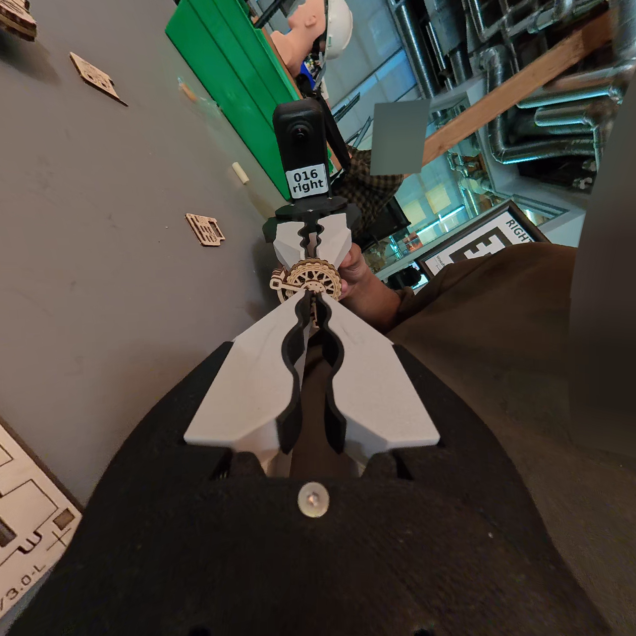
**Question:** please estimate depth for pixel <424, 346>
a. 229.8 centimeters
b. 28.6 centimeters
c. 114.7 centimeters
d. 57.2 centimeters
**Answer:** b

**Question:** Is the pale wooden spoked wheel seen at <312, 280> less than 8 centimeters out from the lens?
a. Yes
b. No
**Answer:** b

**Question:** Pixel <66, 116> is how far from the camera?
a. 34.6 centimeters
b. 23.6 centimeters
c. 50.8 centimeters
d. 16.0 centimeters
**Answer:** d

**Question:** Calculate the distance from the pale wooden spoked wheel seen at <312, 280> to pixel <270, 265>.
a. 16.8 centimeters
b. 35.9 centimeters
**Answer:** a

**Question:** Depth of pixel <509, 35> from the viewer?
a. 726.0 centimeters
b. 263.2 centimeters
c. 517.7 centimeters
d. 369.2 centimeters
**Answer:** b

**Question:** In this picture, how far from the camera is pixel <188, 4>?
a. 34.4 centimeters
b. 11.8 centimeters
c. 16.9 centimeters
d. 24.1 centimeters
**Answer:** a

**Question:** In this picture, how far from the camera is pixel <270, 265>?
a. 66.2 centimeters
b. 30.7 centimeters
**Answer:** b

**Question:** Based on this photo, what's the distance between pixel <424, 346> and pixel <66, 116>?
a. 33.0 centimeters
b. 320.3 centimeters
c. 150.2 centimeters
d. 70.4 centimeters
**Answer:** a

